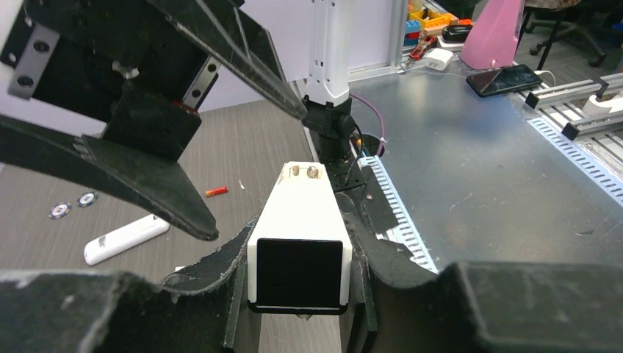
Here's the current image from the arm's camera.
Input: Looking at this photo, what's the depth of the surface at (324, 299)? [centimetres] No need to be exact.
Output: 9 cm
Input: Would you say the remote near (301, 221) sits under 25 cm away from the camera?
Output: yep
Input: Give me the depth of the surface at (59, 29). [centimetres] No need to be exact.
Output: 15 cm
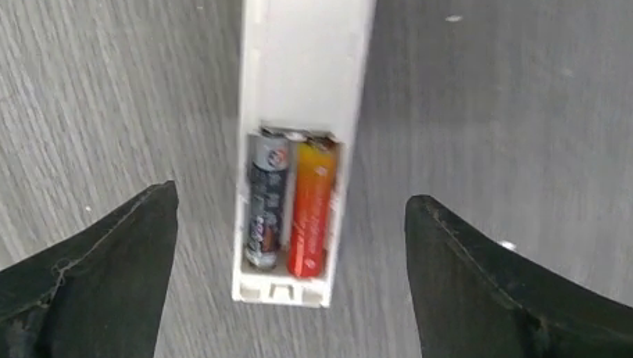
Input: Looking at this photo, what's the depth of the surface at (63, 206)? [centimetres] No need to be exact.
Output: 19 cm
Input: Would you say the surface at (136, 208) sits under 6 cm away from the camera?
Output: nope
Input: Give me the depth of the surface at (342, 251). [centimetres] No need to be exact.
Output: 20 cm
